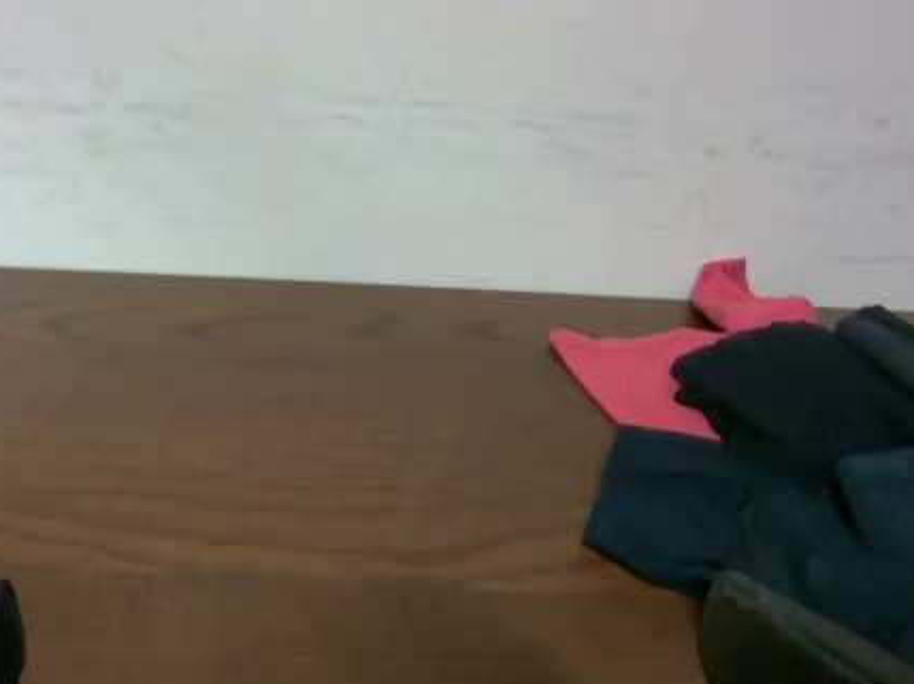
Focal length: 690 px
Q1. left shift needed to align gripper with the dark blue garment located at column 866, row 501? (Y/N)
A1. N

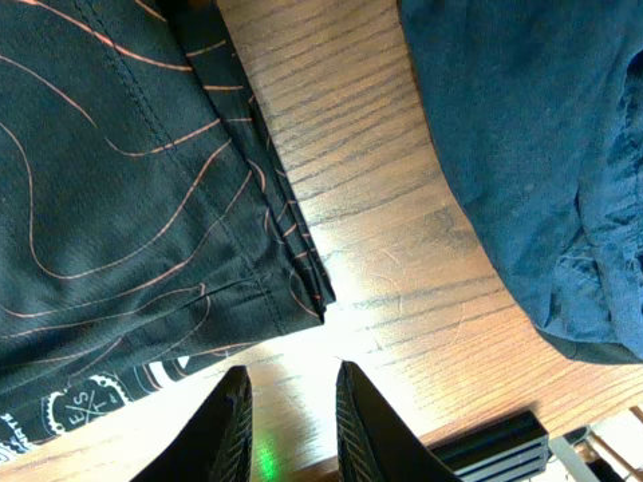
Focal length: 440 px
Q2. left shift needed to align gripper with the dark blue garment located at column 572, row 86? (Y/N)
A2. N

